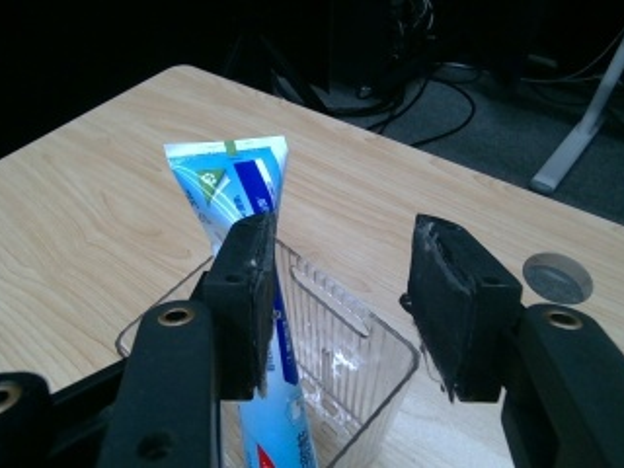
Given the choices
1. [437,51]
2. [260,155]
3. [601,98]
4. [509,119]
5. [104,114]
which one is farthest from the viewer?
[437,51]

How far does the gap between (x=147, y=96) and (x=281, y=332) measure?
0.47 meters

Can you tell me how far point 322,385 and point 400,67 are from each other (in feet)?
5.30

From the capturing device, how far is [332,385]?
0.26 meters

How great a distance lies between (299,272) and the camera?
0.696ft

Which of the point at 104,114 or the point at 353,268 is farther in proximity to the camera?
the point at 104,114

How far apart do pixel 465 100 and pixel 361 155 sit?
4.704 ft

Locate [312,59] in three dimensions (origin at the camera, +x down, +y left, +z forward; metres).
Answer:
(-0.634, -0.004, 1.536)

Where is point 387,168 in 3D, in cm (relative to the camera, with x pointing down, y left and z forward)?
(-6.5, -7.5, 42.5)

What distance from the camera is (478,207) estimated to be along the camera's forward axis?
383mm

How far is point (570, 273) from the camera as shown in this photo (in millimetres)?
332

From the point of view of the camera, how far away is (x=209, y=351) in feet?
0.21

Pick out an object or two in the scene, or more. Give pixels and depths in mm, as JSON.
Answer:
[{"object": "tube", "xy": [233, 184], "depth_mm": 184}, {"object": "cup", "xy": [365, 381], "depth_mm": 220}]

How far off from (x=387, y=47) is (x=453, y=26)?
354mm

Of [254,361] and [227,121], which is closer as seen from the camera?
[254,361]

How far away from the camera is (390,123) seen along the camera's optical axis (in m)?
1.61

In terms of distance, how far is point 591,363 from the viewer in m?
0.06

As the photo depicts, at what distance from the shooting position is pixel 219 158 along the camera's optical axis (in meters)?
0.19
